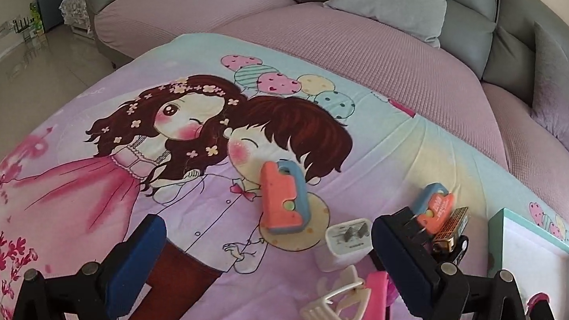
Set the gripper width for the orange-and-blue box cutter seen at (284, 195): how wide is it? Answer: 1.6 in.
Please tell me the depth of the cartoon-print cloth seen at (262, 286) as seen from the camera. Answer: 6.8 in.
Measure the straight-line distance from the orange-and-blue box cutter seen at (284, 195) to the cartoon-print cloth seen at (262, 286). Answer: 3.2 in.
